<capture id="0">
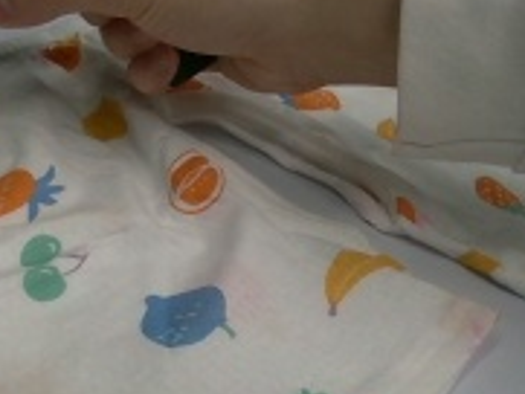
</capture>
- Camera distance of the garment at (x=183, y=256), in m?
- 0.229 m
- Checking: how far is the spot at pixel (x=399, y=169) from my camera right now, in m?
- 0.297 m
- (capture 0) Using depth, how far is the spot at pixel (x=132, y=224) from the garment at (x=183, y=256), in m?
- 0.024 m
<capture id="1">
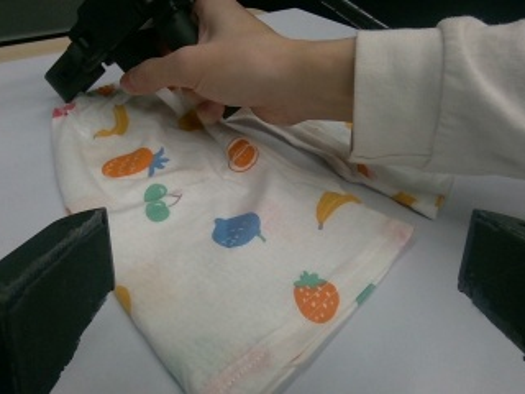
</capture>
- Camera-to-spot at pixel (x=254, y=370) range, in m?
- 0.146 m
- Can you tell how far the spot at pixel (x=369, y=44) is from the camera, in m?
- 0.199 m
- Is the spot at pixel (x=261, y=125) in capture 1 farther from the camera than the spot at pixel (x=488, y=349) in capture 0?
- yes
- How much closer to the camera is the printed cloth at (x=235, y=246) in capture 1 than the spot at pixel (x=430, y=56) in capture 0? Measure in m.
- 0.031 m
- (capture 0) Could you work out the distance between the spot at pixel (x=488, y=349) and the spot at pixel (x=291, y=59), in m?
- 0.130 m
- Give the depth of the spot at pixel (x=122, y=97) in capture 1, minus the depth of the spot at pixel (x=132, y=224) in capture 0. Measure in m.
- 0.059 m
